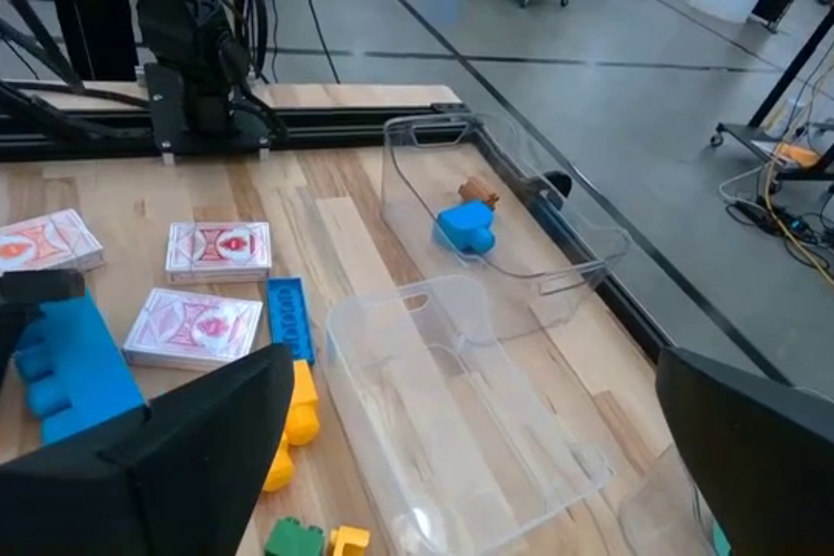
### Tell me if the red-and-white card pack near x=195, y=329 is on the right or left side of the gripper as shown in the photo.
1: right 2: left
2

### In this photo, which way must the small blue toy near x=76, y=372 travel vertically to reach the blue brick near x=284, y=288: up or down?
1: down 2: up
2

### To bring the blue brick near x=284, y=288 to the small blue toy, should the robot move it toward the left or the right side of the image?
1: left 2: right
1

